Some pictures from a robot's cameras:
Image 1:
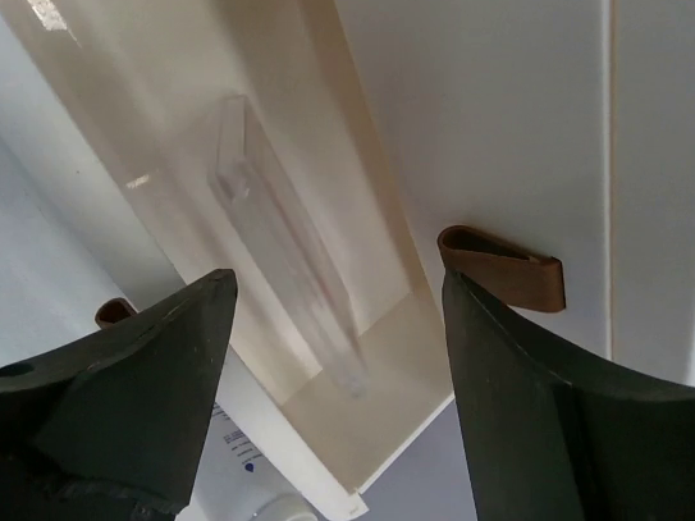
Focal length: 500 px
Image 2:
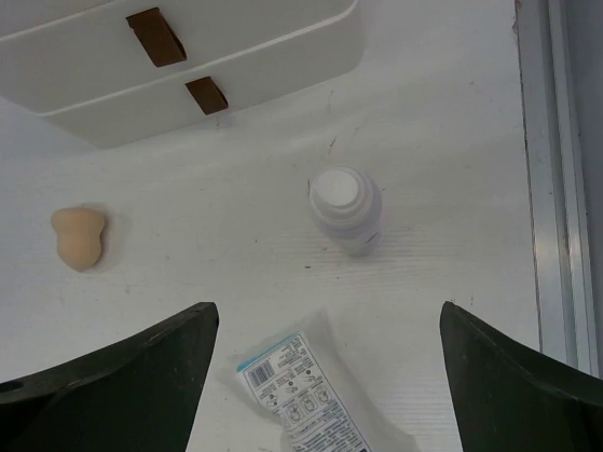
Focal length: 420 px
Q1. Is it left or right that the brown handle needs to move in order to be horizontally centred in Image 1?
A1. Left

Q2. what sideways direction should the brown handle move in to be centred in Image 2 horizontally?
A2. Right

